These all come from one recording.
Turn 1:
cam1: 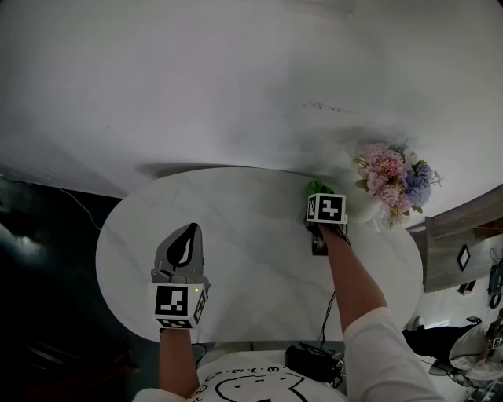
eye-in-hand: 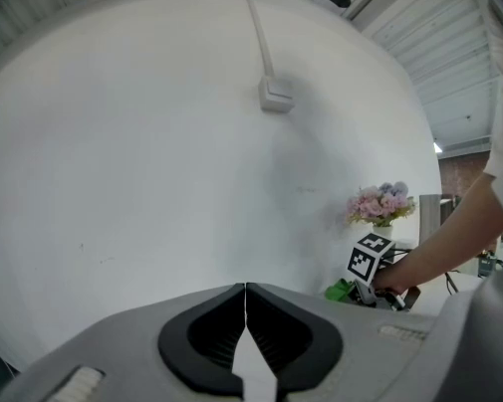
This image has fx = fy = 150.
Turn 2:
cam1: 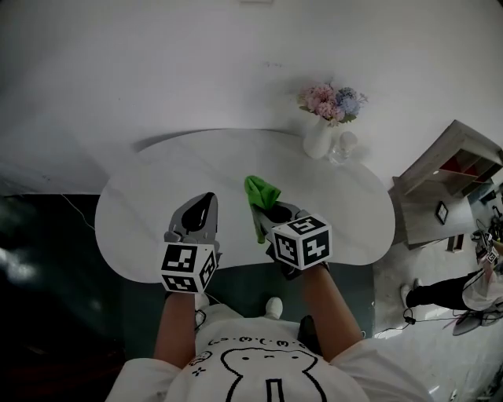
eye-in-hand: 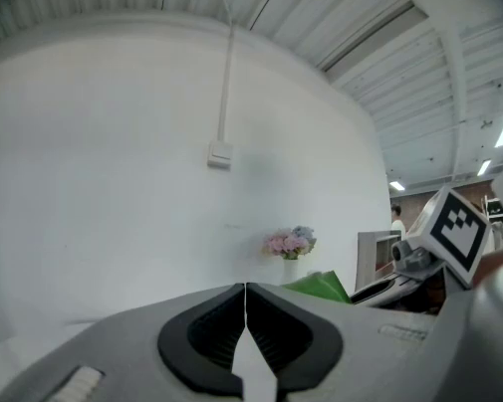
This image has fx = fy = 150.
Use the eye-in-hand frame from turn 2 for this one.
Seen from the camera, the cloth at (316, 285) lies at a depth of 133 mm.
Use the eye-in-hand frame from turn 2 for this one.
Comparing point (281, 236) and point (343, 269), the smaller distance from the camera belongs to point (281, 236).
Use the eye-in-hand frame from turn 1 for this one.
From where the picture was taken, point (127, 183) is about 276 mm away.
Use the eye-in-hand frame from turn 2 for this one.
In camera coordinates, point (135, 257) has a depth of 384 mm.
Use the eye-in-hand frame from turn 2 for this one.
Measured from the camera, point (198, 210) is 503 mm away.
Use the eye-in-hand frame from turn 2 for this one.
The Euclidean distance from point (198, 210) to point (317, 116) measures 1011 mm.
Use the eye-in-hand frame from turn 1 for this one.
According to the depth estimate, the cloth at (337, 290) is 317 mm from the camera.
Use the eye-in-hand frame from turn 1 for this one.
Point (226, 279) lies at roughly 322 mm from the camera.
